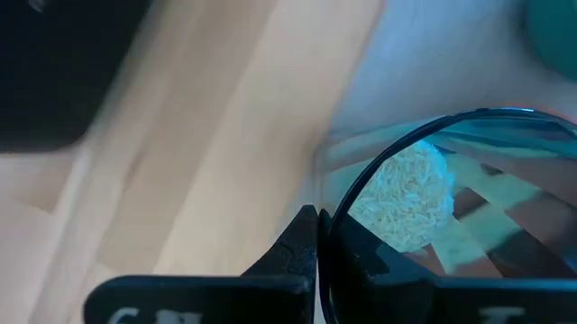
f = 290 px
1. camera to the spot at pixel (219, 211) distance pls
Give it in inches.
About 10.0 in.
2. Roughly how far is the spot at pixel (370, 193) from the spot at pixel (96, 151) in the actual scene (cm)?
I get 22.5 cm.
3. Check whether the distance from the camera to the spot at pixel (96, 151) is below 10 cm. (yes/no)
no
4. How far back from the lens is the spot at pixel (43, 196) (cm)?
I'd estimate 24.6 cm.
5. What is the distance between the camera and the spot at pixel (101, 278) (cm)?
Its depth is about 25.7 cm.
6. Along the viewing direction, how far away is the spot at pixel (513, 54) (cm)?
Depth: 25.0 cm.
